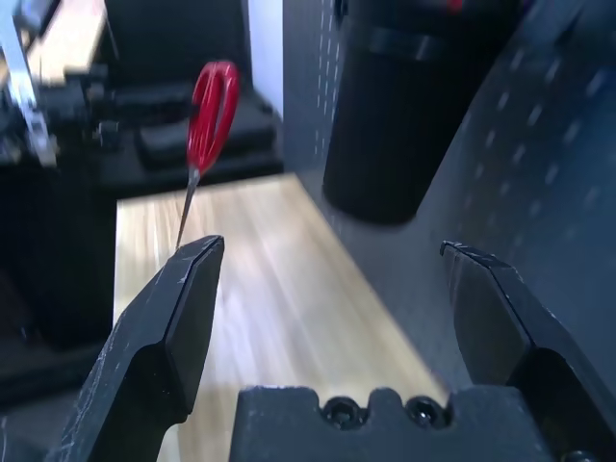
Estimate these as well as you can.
**What is the Euclidean distance between the point at [396, 203] and the point at [427, 205]?
[1] 2.8 cm
[2] 5.9 cm
[3] 12.4 cm
[4] 26.0 cm**
[3]

**Q: distance between the point at [303, 280] and the point at [213, 270]?
[1] 20.8 cm
[2] 12.4 cm
[3] 35.1 cm**
[3]

**What is the depth value of the point at [303, 280]?
[1] 46.5 cm
[2] 28.4 cm
[3] 76.2 cm**
[1]

**What's the camera's distance to the point at [427, 205]?
[1] 33.1 cm
[2] 6.2 cm
[3] 18.9 cm
[4] 10.8 cm**
[1]

**Is the point at [172, 183] nearer the camera than the point at [396, 203], or is it the reverse?
[1] the point at [396, 203]
[2] the point at [172, 183]**
[1]

**Range to the point at [82, 193]?
[1] 30.7 cm
[2] 141.2 cm
[3] 65.8 cm**
[3]

**Which is farther from the spot the photo was taken from, the point at [453, 186] or the point at [213, 270]?
[1] the point at [213, 270]
[2] the point at [453, 186]**
[2]

